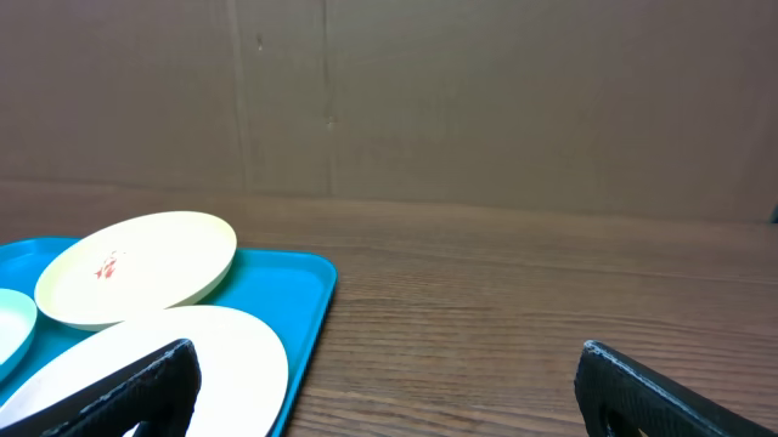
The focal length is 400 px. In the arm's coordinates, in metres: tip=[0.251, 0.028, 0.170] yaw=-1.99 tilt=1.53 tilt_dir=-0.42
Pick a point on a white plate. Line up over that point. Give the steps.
White plate: pixel (238, 364)
Going straight down, the gripper lands: below the image
Gap right in the image ≈ -0.116 m
Gap up in the image ≈ 0.157 m
Image right, in the arm's axes = (cos(yaw), sin(yaw)) = (cos(-1.99), sin(-1.99)) = (-0.407, -0.913)
Image up, in the arm's axes = (-sin(yaw), cos(yaw)) = (0.913, -0.407)
Move = gap right × image right + gap up × image up = -0.116 × (-0.407, -0.913) + 0.157 × (0.913, -0.407) = (0.191, 0.042) m
Target = tip + move = (0.251, 0.028) + (0.191, 0.042) = (0.442, 0.070) m
Length of the move = √(0.191² + 0.042²) = 0.196 m
Lined up before moving (within 0.02 m)? 0.196 ≥ 0.02, so no
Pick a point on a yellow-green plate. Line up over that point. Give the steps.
Yellow-green plate: pixel (137, 267)
Going straight down, the gripper lands: below the image
Gap right in the image ≈ -0.277 m
Gap up in the image ≈ 0.294 m
Image right, in the arm's axes = (cos(yaw), sin(yaw)) = (cos(-1.99), sin(-1.99)) = (-0.407, -0.913)
Image up, in the arm's axes = (-sin(yaw), cos(yaw)) = (0.913, -0.407)
Move = gap right × image right + gap up × image up = -0.277 × (-0.407, -0.913) + 0.294 × (0.913, -0.407) = (0.381, 0.133) m
Target = tip + move = (0.251, 0.028) + (0.381, 0.133) = (0.632, 0.161) m
Length of the move = √(0.381² + 0.133²) = 0.404 m
Lined up before moving (within 0.02 m)? 0.404 ≥ 0.02, so no
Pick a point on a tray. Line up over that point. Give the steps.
Tray: pixel (298, 285)
Going straight down, the gripper lands: below the image
Gap right in the image ≈ -0.094 m
Gap up in the image ≈ 0.275 m
Image right, in the arm's axes = (cos(yaw), sin(yaw)) = (cos(-1.99), sin(-1.99)) = (-0.407, -0.913)
Image up, in the arm's axes = (-sin(yaw), cos(yaw)) = (0.913, -0.407)
Move = gap right × image right + gap up × image up = -0.094 × (-0.407, -0.913) + 0.275 × (0.913, -0.407) = (0.289, -0.026) m
Target = tip + move = (0.251, 0.028) + (0.289, -0.026) = (0.540, 0.002) m
Length of the move = √(0.289² + (-0.026)²) = 0.290 m
Lined up before moving (within 0.02 m)? 0.290 ≥ 0.02, so no
